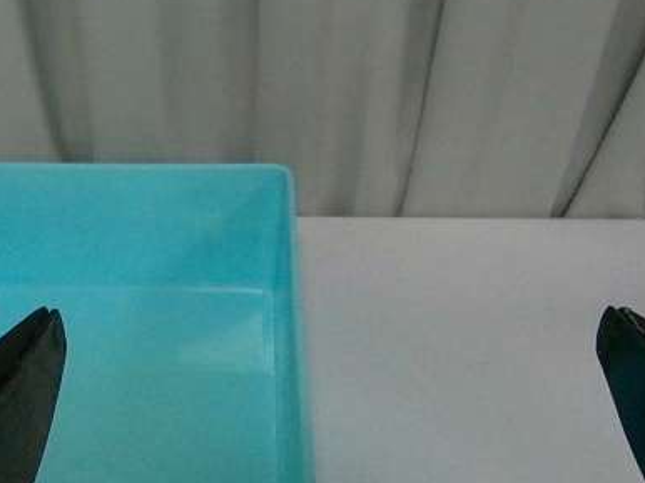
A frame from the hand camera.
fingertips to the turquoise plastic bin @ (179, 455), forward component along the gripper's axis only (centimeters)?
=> 16.7 cm
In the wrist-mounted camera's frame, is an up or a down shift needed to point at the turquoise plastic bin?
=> Down
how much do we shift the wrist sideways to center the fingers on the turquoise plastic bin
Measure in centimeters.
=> Left: 5.5 cm
